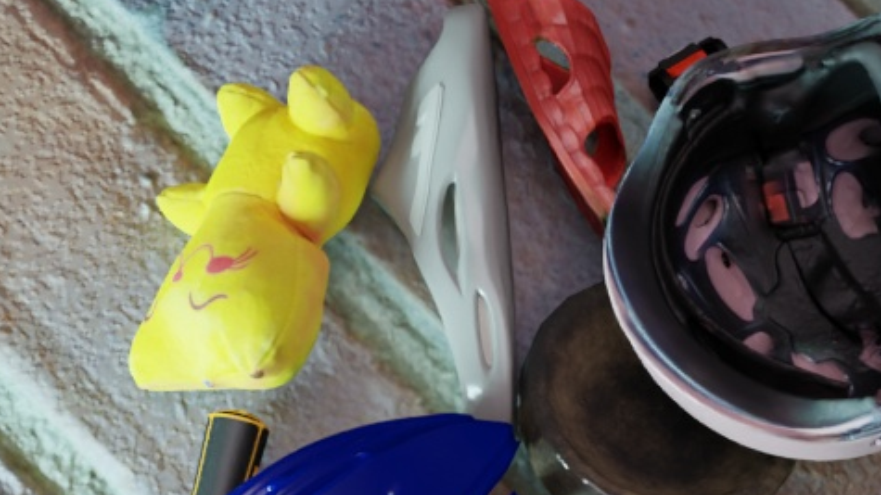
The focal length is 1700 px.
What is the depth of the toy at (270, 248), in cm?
97.0
